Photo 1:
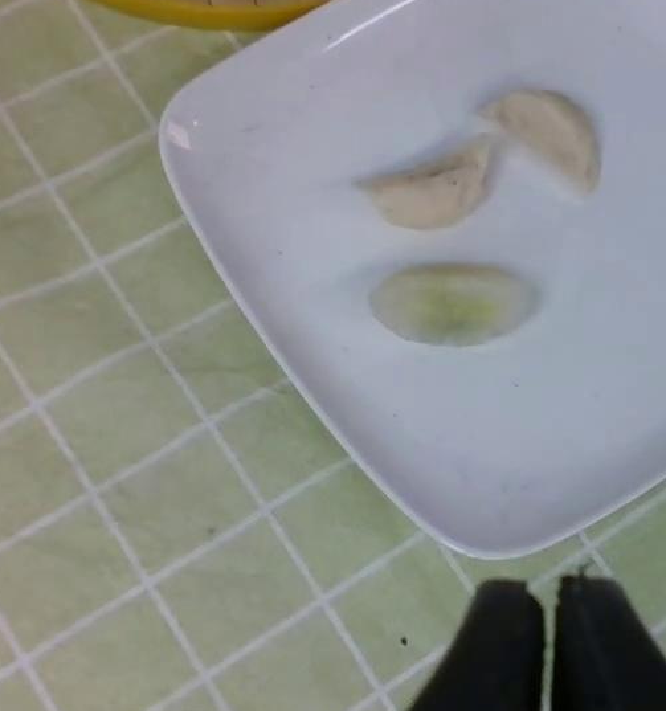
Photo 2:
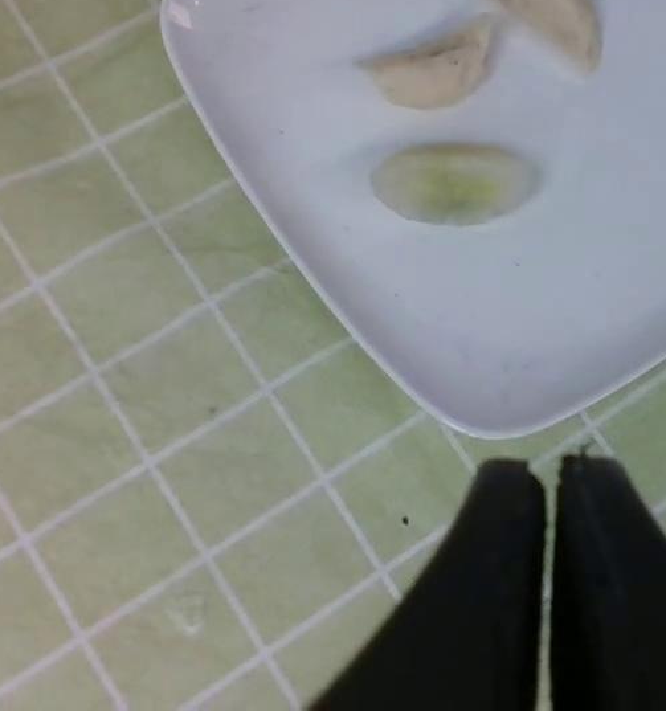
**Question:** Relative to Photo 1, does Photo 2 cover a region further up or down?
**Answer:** down

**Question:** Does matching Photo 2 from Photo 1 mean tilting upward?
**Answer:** no

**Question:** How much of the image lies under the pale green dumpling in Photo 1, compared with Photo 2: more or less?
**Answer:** less

